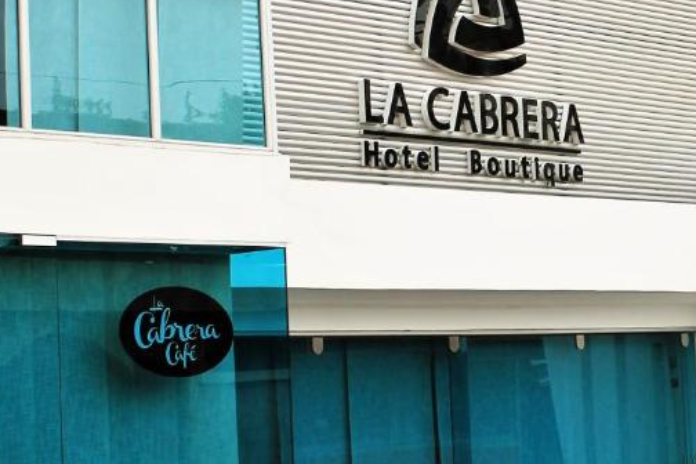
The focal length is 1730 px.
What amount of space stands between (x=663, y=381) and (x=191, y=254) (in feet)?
18.3

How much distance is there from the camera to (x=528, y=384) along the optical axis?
1270cm

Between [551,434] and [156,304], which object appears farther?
[551,434]

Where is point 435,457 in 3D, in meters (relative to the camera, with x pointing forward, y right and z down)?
(12.05, 0.61, 1.57)

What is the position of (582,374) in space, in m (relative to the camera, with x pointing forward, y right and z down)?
(13.05, 1.77, 1.08)

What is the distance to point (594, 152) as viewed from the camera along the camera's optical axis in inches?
522

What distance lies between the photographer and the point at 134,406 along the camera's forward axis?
29.4 ft

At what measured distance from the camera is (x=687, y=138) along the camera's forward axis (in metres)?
14.0

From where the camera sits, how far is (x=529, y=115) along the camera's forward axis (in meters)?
12.8

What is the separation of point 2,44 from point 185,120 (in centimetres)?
108

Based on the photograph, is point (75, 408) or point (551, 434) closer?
point (75, 408)

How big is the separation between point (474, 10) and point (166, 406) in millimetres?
4683

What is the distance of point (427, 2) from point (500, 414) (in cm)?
301

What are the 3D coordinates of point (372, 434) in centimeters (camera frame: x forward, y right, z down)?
(1172, 16, 136)

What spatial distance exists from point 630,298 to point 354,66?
304cm

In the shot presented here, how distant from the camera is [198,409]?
9.22 meters

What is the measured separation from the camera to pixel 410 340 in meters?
12.0

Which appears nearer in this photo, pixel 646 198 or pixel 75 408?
pixel 75 408

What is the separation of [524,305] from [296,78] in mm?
2516

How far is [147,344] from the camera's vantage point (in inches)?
355

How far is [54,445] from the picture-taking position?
8.61 metres
